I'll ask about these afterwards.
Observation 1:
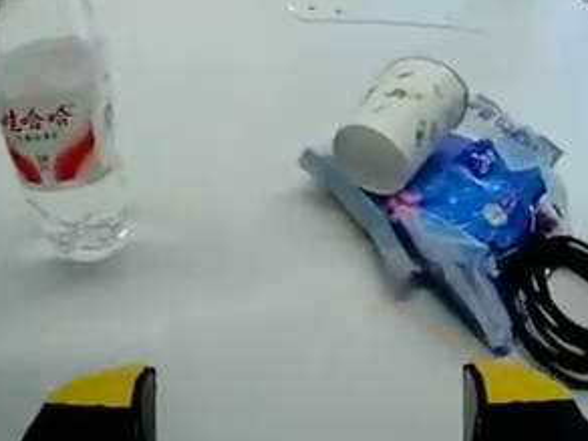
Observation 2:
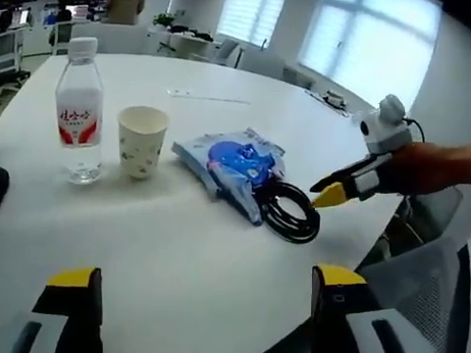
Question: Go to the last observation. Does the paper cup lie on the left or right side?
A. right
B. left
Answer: B

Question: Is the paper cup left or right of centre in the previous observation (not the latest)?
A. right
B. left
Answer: A

